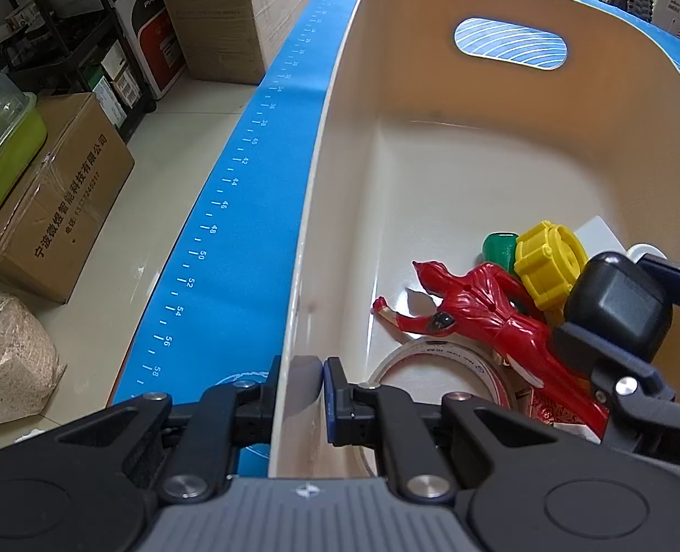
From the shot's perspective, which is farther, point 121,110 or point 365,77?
point 121,110

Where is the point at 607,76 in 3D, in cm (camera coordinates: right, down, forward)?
(18.7, -13.5, 21.5)

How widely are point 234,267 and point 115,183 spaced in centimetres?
73.6

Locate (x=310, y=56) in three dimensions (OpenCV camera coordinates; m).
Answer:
(-0.024, -0.196, 0.330)

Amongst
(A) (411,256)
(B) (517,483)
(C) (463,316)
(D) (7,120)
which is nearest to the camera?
(B) (517,483)

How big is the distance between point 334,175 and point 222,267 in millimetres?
119

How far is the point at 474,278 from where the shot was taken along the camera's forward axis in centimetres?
19.7

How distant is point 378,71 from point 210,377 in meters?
0.21

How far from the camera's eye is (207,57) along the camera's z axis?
0.91m

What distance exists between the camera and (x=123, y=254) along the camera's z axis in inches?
29.87

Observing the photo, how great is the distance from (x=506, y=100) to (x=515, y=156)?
0.135ft

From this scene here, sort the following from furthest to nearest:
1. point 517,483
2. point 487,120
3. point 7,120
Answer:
1. point 7,120
2. point 487,120
3. point 517,483

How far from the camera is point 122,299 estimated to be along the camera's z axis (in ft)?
2.35

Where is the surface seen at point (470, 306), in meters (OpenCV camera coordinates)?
(0.063, 0.015, 0.190)

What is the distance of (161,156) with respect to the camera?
34.19 inches

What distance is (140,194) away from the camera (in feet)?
2.70

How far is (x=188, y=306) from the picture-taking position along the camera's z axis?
0.23 metres

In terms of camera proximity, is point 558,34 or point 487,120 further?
point 487,120

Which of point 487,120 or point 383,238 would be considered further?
point 487,120

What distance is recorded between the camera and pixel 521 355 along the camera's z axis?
17.4 cm

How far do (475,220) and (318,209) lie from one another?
0.16 m

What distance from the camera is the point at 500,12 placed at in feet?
0.69

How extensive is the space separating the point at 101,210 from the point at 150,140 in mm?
231
